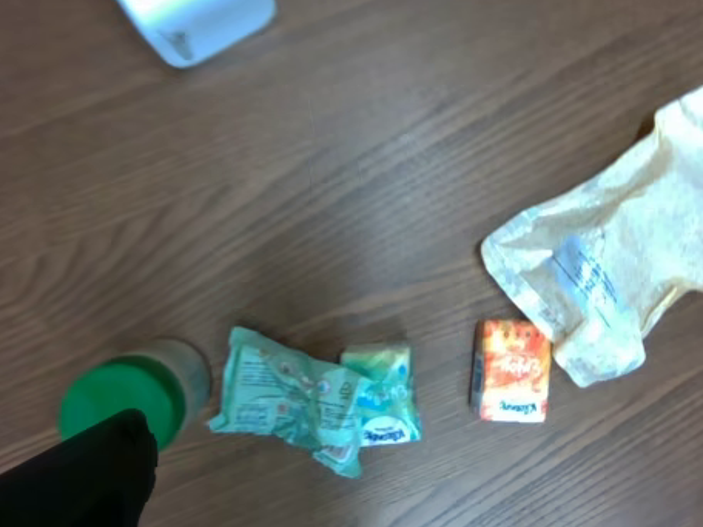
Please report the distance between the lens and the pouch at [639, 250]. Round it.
14 in.
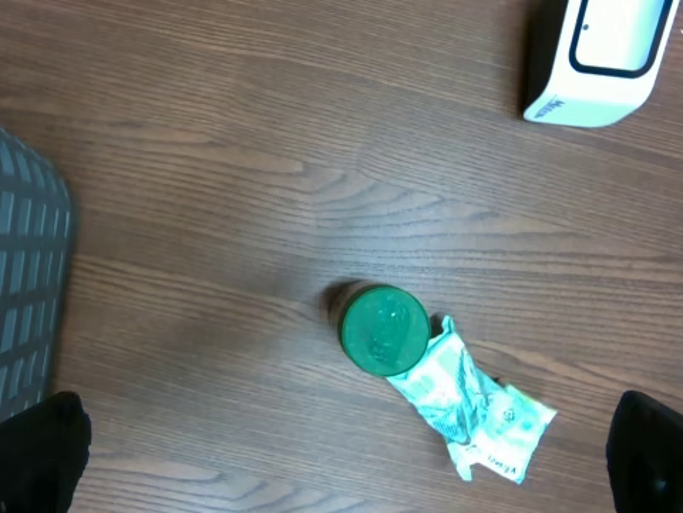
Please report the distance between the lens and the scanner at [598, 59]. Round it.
15 in.
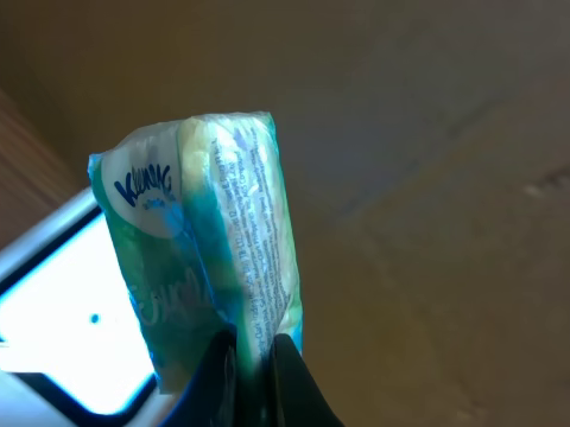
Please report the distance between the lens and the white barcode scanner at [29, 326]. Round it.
5 in.
